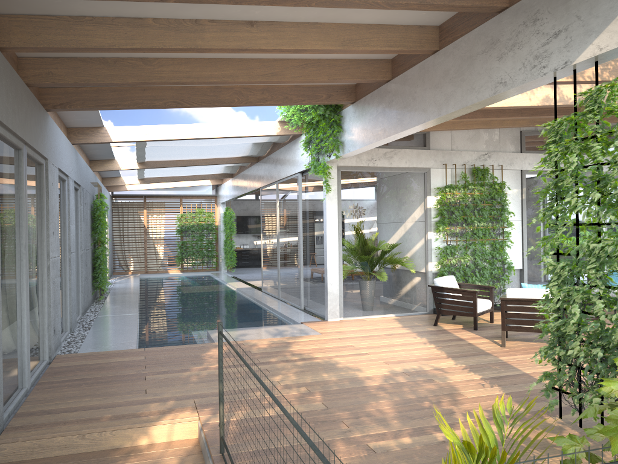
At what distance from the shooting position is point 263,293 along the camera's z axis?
13.7 metres

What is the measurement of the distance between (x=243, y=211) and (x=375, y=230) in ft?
49.8

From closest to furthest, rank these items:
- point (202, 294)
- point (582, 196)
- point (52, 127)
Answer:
point (582, 196) → point (52, 127) → point (202, 294)

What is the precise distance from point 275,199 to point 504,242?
522 cm

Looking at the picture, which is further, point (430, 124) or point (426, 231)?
point (426, 231)

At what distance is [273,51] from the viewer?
5.17 meters

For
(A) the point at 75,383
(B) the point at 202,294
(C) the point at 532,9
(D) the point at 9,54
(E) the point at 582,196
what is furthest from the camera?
(B) the point at 202,294

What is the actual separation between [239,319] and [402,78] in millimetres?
5533

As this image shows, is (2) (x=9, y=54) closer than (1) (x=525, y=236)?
Yes

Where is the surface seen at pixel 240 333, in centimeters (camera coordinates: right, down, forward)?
(-105, 155, 820)

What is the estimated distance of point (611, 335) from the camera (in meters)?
3.69

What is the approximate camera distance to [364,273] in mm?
9381

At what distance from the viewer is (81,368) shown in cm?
614

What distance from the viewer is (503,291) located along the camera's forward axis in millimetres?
10059

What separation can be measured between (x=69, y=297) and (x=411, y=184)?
19.9ft

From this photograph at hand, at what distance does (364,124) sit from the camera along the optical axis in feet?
24.6

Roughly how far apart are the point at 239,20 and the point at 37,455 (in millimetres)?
4056

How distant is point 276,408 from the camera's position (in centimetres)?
464

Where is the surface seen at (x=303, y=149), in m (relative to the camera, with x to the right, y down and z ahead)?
(-0.10, -1.46, 9.46)

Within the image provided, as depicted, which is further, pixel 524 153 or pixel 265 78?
pixel 524 153

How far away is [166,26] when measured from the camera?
481 cm

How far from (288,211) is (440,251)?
135 inches

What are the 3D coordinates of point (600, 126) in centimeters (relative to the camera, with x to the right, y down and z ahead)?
(206, -75, 379)
